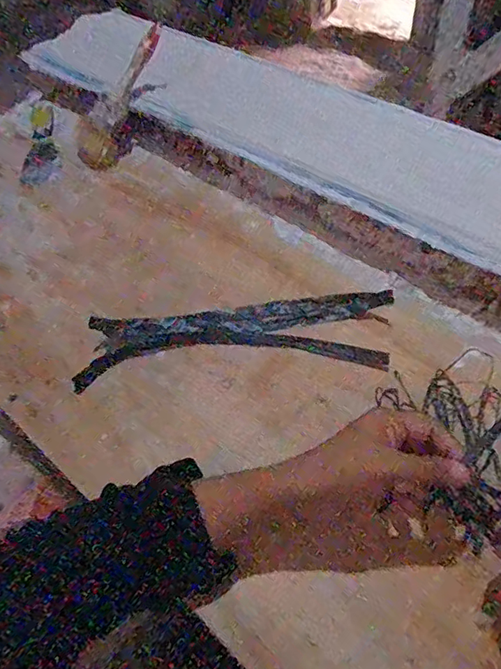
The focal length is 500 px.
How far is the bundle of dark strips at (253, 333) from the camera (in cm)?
49.4
